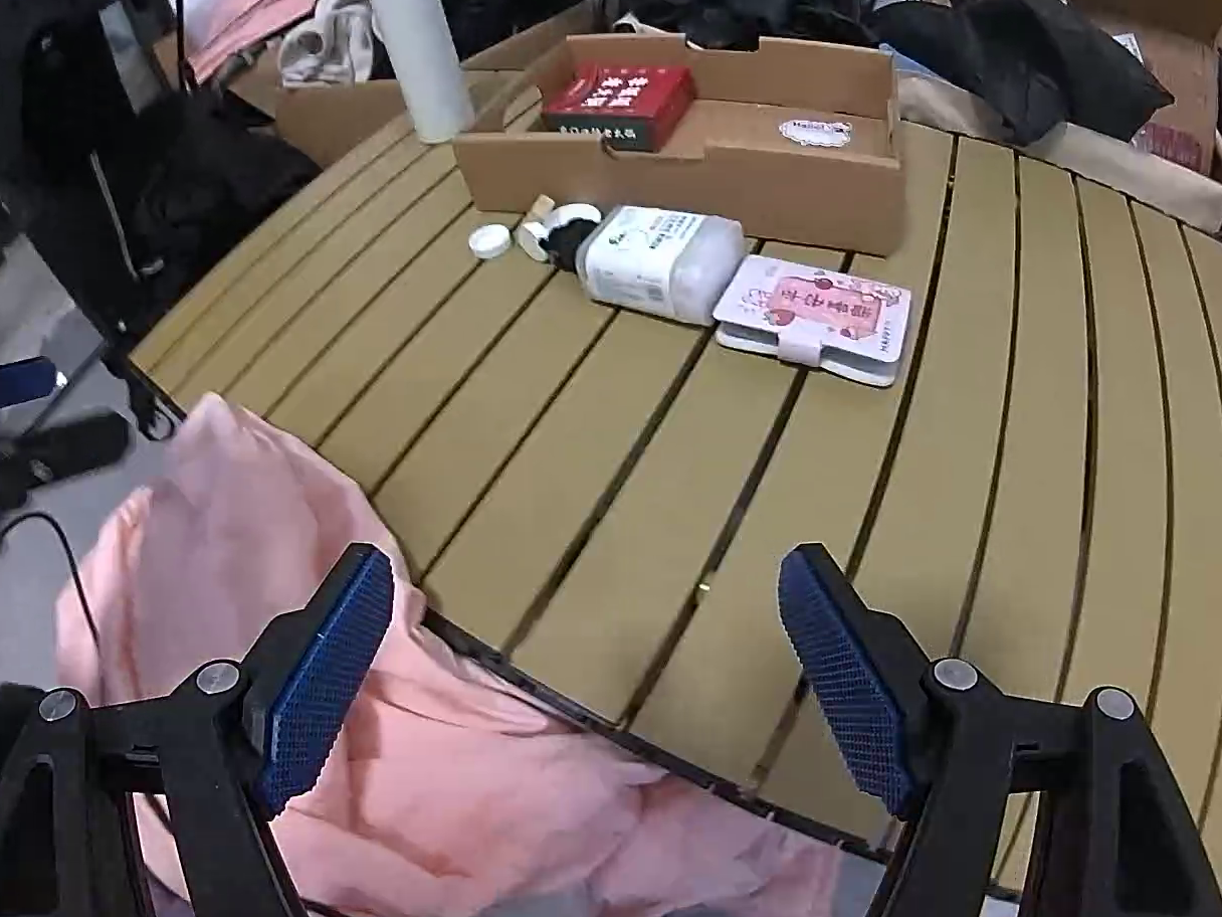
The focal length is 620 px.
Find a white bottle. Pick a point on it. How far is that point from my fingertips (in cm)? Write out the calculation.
Where the fingertips would meet: at (592, 556), depth ≈ 12.9 cm
White bottle: at (663, 255), depth ≈ 32.8 cm
Forward = object depth - fingertip depth = 32.8 - 12.9 = 19.9 cm
Right of the fingertips ≈ 4.0 cm
Down from the fingertips ≈ -10.6 cm
Straight-line distance = √(forward² + right² + down²) = √(19.9² + 4.0² + (-10.6)²) = 22.9 cm
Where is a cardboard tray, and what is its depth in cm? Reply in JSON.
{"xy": [698, 177], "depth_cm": 37.3}
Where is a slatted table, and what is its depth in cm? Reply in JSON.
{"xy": [799, 489], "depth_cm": 27.4}
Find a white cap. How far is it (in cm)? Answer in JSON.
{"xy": [489, 242], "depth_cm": 42.5}
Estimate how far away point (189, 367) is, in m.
0.424
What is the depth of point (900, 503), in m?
0.258
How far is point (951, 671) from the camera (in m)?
0.070
